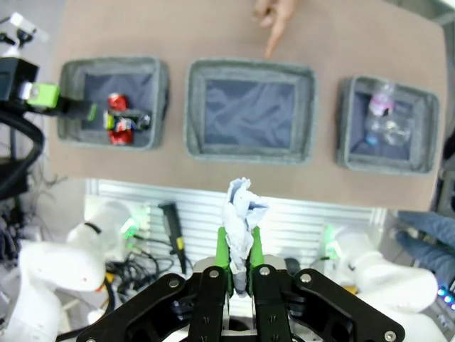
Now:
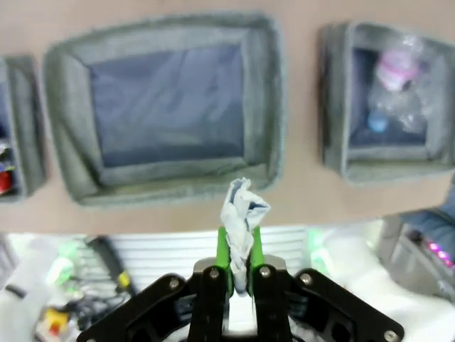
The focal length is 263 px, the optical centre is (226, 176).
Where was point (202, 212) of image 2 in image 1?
[258, 182]
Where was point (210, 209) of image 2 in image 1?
[263, 181]
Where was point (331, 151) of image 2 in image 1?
[340, 151]
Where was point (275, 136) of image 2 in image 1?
[308, 135]
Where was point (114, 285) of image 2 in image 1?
[170, 247]
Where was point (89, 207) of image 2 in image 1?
[197, 157]
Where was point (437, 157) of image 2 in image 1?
[417, 168]
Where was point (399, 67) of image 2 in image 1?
[381, 102]
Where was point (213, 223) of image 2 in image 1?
[264, 191]
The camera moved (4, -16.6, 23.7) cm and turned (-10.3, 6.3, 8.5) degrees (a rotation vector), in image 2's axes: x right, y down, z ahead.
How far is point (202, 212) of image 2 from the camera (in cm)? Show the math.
In image 1: (258, 182)
Lens distortion: small
With the camera's turn undone = (258, 182) rotated by (10.3, -6.3, -8.5) degrees = (226, 132)
Disparity in y = 132 - 212 = -80 px
Pixels from centre = 132 - 176 = -44 px
Depth = (focal length * move down - pixels from centre * move ahead) / disparity = (263 * (-16.6) - (-44) * 23.7) / (-80) = (-4365.8 - (-1042.8)) / (-80) = -3323 / (-80) = 41.5 cm
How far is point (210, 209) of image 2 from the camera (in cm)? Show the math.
In image 1: (263, 181)
Lens distortion: small
With the camera's turn undone = (263, 181) rotated by (10.3, -6.3, -8.5) degrees = (231, 130)
Disparity in y = 130 - 209 = -79 px
Pixels from centre = 130 - 176 = -46 px
Depth = (focal length * move down - pixels from centre * move ahead) / disparity = (263 * (-16.6) - (-46) * 23.7) / (-79) = (-4365.8 - (-1090.2)) / (-79) = -3275.6 / (-79) = 41.5 cm
